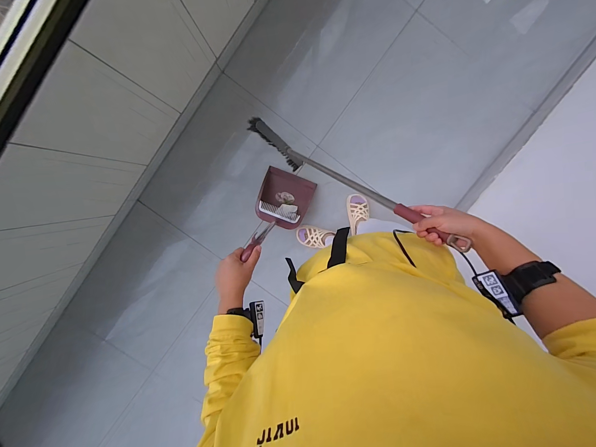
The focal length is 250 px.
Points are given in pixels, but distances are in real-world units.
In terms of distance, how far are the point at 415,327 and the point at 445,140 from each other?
1681 mm

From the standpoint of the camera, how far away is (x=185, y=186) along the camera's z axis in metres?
1.630

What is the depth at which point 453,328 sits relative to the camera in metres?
0.227

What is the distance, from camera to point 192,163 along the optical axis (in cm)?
158.1

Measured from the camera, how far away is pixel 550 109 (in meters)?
1.296

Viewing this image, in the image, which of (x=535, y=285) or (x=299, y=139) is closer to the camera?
(x=535, y=285)

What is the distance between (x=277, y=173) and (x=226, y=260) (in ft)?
2.989

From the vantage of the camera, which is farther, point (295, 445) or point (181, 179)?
point (181, 179)

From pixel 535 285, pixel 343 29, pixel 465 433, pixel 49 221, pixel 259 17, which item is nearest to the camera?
pixel 465 433

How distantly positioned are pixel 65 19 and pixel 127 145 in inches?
20.36

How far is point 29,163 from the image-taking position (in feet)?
2.542

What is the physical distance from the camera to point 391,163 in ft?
5.654

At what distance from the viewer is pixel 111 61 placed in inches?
30.48

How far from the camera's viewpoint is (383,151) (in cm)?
173.5

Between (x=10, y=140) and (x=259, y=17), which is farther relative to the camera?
(x=259, y=17)

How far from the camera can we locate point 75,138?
2.791 feet

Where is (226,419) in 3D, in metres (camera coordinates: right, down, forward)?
(-0.075, 0.207, 0.269)

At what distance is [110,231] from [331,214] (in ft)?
4.123

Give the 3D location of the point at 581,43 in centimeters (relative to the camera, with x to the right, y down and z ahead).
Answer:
(159.9, -101.5, 142.8)

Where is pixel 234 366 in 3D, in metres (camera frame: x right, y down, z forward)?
(-0.108, 0.242, 0.428)

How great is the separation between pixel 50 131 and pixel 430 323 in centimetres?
106.8

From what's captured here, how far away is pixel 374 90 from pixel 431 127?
0.428 meters

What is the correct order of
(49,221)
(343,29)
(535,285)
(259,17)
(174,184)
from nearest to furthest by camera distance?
(535,285) < (49,221) < (259,17) < (174,184) < (343,29)
